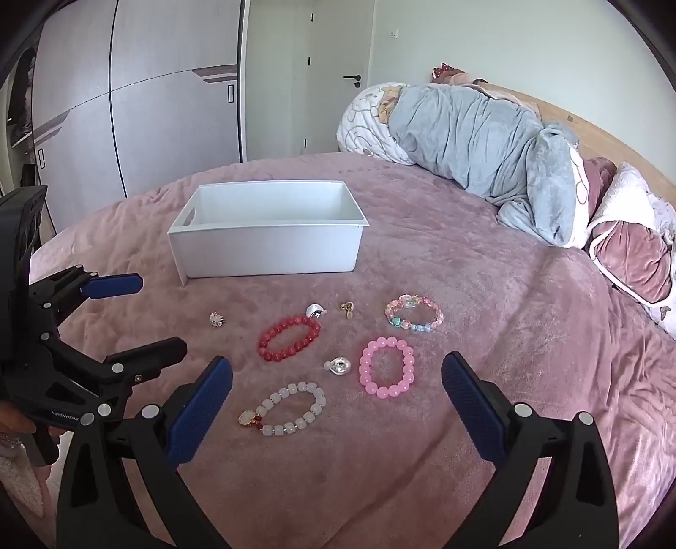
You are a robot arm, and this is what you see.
distance camera pixel [465, 164]
I need it in m. No need to be exact. Return JSON. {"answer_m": 0.79}
distance camera pixel [508, 123]
I need it in m. No need to be exact. Return JSON. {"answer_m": 0.64}
distance camera pixel [317, 315]
I need it in m. No need to be exact. Return JSON. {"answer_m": 0.34}
distance camera pixel [193, 315]
I need it in m. No need to be exact. Return JSON. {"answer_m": 0.31}
